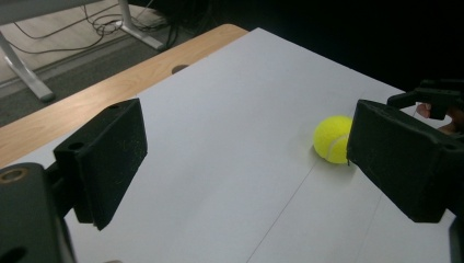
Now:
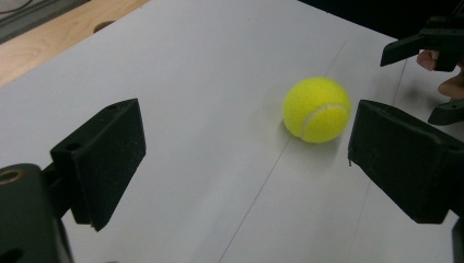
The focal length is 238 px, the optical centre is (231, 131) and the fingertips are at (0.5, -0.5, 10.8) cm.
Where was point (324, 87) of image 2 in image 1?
[345, 121]
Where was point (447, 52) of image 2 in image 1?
[437, 105]
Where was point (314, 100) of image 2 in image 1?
[337, 130]
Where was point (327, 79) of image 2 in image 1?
[349, 117]
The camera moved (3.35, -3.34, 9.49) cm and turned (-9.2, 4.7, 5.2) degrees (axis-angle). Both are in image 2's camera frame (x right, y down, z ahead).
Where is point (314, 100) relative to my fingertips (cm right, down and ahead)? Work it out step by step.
In image 1: (337, 130)
Lens distortion: small, but the parallax is too slight for a reliable depth
Depth by eye ~ 21.7 cm
Right of the camera = (x - centre x) * depth / focal length = (314 - 231) * 21.7 / 238 = 7.6 cm
Down from the camera = (y - centre y) * depth / focal length = (100 - 131) * 21.7 / 238 = -2.8 cm
From the fingertips = (right, down, depth) - fingertips = (7.6, -2.8, 21.7) - (0.5, -0.5, 10.8) = (7.1, -2.3, 10.9) cm
Between the fingers? no
